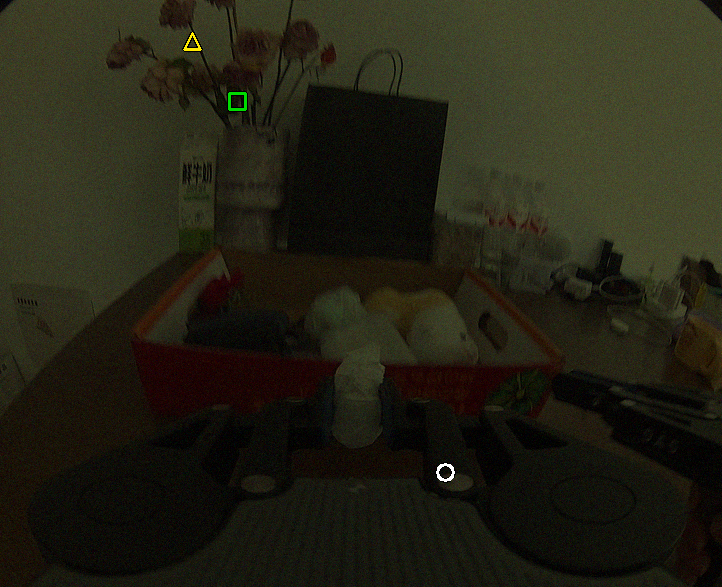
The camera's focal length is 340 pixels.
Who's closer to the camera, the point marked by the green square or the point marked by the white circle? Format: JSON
{"answer": "point marked by the white circle"}
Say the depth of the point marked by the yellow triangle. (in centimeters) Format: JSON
{"answer_cm": 50.2}
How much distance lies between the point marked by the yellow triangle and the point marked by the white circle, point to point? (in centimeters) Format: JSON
{"answer_cm": 83.9}
